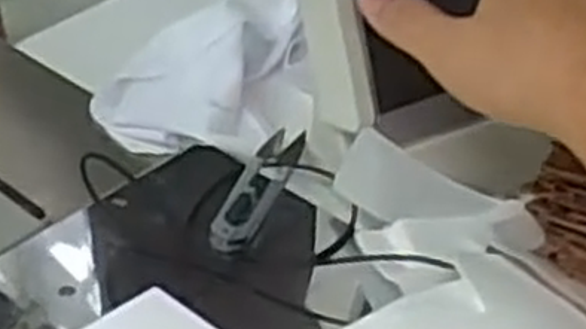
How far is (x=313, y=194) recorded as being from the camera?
56.1cm

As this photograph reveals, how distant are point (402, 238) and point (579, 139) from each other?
0.136 m

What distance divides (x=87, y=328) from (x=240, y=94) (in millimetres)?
195

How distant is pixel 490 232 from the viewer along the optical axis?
1.637ft

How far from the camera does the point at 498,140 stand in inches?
20.75

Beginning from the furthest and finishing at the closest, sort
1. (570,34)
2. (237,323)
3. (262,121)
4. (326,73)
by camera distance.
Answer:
1. (262,121)
2. (326,73)
3. (237,323)
4. (570,34)

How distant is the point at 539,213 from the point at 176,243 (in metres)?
0.172

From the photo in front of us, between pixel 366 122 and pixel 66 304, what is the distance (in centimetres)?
16.1

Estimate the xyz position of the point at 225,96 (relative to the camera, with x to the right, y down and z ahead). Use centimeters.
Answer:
(-3.8, -3.8, 61.8)

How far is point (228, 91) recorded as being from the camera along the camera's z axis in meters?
0.620

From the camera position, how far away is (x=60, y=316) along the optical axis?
19.10 inches

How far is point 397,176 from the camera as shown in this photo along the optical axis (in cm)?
52.4

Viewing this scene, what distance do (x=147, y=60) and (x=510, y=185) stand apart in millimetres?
242

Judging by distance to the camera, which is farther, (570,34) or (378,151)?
(378,151)

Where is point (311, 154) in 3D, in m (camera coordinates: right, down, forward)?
(0.010, -0.005, 0.583)

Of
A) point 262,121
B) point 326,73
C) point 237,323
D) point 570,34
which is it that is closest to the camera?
point 570,34

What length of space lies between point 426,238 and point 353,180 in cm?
4.6

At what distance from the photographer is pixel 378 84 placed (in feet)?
1.700

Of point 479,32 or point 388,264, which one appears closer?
point 479,32

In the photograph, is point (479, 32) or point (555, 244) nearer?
point (479, 32)

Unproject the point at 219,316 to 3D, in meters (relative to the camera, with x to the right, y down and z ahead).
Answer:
(-0.032, 0.067, 0.483)

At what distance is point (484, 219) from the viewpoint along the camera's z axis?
503 mm

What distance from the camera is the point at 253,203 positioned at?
541 millimetres
